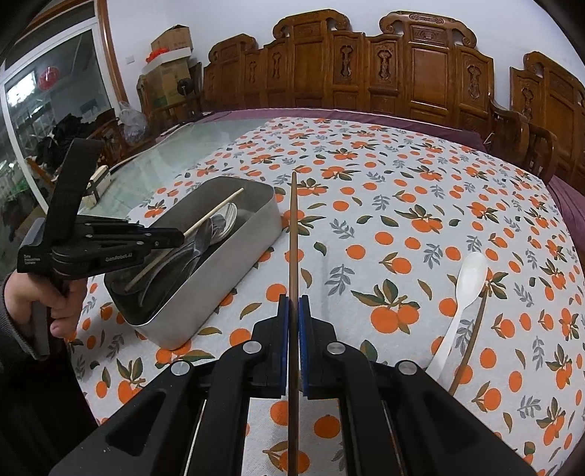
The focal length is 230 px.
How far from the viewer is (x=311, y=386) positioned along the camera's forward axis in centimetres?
6.4

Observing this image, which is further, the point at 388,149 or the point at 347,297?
the point at 388,149

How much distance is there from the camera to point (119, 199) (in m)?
0.477

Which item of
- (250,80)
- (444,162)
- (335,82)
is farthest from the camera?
(250,80)

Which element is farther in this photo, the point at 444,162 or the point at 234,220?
the point at 444,162

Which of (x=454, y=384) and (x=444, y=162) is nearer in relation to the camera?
(x=454, y=384)

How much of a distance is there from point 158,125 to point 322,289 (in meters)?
1.974

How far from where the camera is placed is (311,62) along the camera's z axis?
3.564 ft

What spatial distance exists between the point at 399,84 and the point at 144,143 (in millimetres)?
1892

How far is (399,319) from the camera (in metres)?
0.178

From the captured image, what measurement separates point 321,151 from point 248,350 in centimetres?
42.9

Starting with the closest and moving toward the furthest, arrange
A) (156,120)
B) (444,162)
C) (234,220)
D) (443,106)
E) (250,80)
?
(234,220), (444,162), (443,106), (250,80), (156,120)

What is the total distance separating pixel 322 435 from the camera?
0.119m

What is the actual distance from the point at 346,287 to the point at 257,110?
1496 mm

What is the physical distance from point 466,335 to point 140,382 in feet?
1.024

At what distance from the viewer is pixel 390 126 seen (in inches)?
34.02

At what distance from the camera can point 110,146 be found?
1181mm

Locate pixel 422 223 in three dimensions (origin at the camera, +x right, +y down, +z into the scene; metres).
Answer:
(0.164, -0.020, 0.258)

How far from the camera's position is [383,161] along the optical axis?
38.4 cm

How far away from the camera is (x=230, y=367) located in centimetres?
6.5

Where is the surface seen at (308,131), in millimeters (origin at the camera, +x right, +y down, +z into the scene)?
(40, -275, 550)

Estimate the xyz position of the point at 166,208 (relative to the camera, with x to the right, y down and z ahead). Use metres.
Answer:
(-0.232, -0.056, 0.375)

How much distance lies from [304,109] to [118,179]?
3.401 ft
